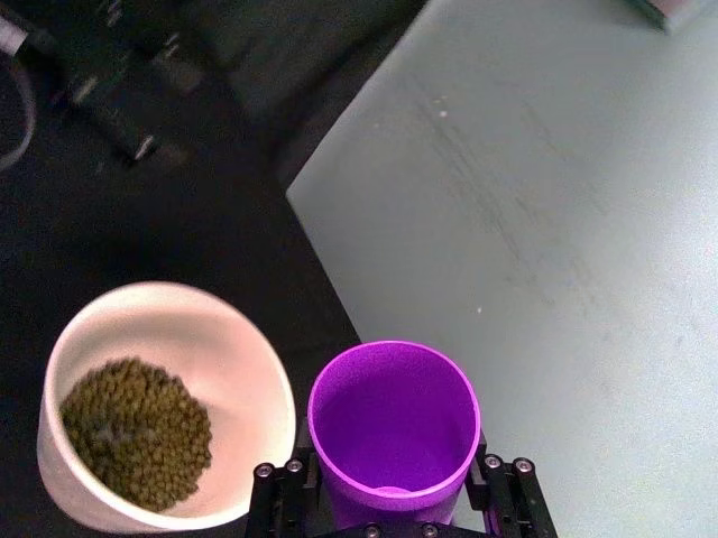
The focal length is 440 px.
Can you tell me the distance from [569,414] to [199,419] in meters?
0.554

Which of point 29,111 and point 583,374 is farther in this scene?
point 583,374

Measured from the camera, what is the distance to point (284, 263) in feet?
1.598

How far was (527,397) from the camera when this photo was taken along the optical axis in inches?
26.53

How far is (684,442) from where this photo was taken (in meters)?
0.562

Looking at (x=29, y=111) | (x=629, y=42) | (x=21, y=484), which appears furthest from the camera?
(x=629, y=42)

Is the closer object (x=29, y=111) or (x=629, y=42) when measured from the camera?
(x=29, y=111)

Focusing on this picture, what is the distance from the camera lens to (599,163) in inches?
24.82

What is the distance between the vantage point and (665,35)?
0.595 meters

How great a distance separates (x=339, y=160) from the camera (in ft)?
2.965

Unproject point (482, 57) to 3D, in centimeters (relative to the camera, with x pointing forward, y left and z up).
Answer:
(73.8, -21.0, 35.7)

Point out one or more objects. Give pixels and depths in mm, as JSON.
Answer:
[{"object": "cup", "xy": [393, 420], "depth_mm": 167}, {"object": "beans", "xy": [135, 432], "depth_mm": 257}]

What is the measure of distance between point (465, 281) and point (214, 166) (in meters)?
0.437

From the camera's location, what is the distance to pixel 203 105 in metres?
0.568

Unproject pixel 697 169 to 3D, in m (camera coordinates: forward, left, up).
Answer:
(0.567, -0.439, 0.129)

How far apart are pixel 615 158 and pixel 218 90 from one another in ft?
1.868

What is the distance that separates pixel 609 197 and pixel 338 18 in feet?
1.750

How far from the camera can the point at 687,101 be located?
57.6 cm
